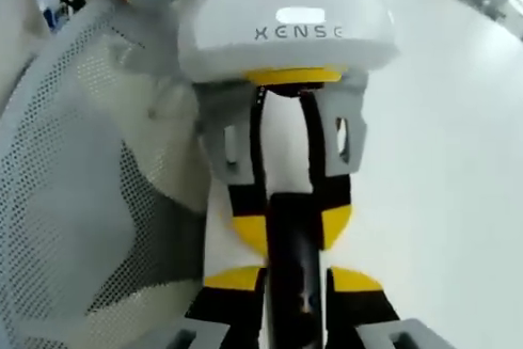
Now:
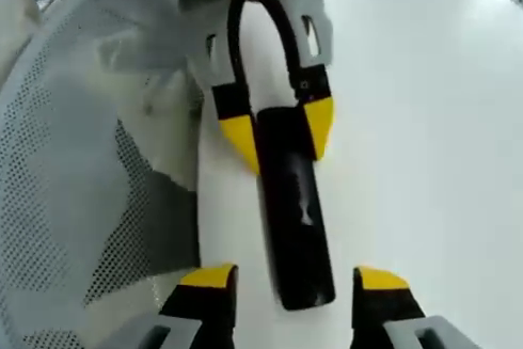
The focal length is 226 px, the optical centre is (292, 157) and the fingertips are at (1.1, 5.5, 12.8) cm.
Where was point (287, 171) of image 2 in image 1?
[295, 261]
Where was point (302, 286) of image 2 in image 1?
out of view
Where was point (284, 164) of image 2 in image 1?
[293, 257]
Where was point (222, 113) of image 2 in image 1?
[237, 209]
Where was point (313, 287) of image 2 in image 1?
out of view
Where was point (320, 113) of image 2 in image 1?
[336, 218]
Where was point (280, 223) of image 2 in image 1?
[283, 307]
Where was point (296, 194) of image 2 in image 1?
[300, 286]
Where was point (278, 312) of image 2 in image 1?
out of view
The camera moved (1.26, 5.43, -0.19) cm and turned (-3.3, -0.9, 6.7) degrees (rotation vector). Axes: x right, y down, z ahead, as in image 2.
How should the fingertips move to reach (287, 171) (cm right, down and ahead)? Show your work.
Same point in image 1: (295, 261)
Lens distortion: too large to triangulate
Depth by eye ≈ 16.3 cm
Right of the camera = (x - centre x) × depth / focal length = (287 - 292) × 16.3 / 226 = -0.4 cm
Down from the camera = (y - centre y) × depth / focal length = (171 - 157) × 16.3 / 226 = 1.0 cm
Offset = (right, down, depth) - fingertips = (-0.4, 1.0, 16.3) - (1.1, 5.5, 12.8) = (-1.5, -4.5, 3.5) cm
Between the fingers? no
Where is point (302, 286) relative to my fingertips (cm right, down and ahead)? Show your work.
Same point in image 1: out of view, so can't triangulate
Depth by eye ≈ 13.7 cm
Right of the camera ≈ 0.7 cm
Down from the camera ≈ 8.9 cm
Offset = (right, down, depth) - fingertips = (0.7, 8.9, 13.7) - (1.1, 5.5, 12.8) = (-0.4, 3.4, 0.9) cm
Between the fingers? no
